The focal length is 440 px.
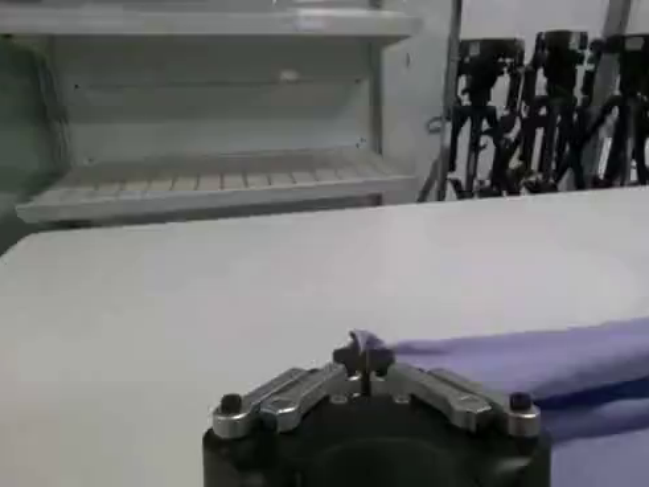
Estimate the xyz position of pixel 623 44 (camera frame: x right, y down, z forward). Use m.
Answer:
(0.914, -0.609, 1.307)

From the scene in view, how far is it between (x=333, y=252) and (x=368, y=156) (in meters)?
0.843

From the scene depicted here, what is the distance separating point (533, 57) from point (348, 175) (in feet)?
2.037

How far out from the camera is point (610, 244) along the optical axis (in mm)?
537

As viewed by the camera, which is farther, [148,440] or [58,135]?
[58,135]

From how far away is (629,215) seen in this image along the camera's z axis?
25.07 inches

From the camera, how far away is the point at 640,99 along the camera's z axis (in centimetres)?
132.3

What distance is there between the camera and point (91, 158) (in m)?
1.259

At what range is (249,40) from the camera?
48.88 inches

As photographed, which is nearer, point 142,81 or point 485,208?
point 485,208

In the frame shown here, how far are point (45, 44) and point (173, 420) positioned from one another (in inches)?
47.71

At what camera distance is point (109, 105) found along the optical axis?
4.012 feet

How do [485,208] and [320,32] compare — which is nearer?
[485,208]

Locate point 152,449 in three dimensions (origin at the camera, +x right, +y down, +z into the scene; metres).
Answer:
(-0.104, 0.124, 0.263)

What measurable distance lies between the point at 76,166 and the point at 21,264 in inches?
32.88

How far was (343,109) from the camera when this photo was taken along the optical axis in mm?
1358

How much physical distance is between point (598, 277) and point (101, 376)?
48.0cm

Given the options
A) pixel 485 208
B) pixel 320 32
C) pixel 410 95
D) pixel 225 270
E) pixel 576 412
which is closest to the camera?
pixel 576 412

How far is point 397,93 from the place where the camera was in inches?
54.16

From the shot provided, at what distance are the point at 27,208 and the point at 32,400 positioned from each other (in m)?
0.789

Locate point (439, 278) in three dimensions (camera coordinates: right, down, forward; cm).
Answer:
(12.2, 3.7, 46.0)

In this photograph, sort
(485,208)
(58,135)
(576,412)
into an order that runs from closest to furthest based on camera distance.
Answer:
1. (576,412)
2. (485,208)
3. (58,135)

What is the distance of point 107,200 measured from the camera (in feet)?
3.186
